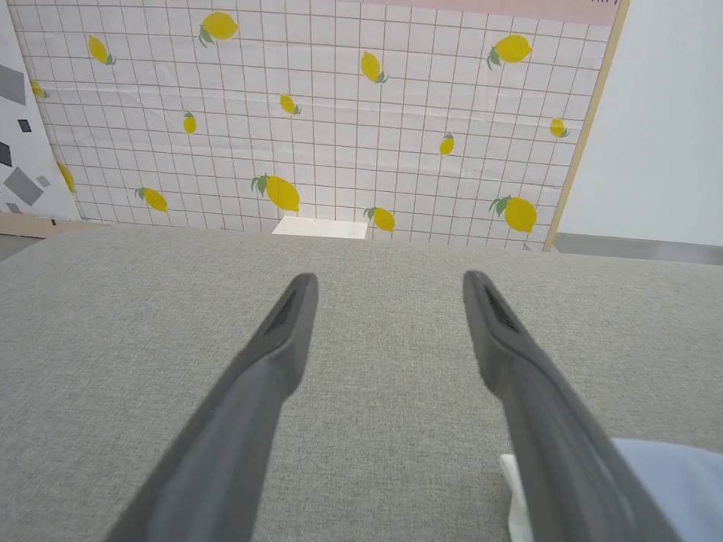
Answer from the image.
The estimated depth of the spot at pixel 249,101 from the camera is 76cm.
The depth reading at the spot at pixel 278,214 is 90cm.
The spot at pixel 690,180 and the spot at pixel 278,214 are 106cm apart.
